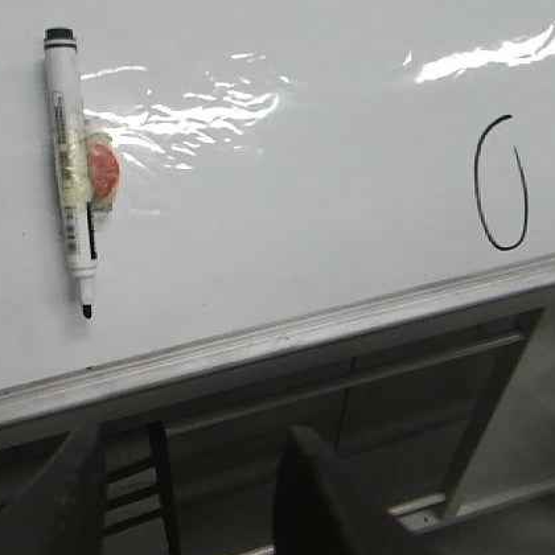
[request] Estimate how far the marker located at (61, 44) sits to the left or right of the gripper tips. [cm]
[reply] 5.5 left
[request] How far is the marker located at (61, 44) beyond where the jaws currently end, along the gripper axis (cm)?
[reply] 21.4
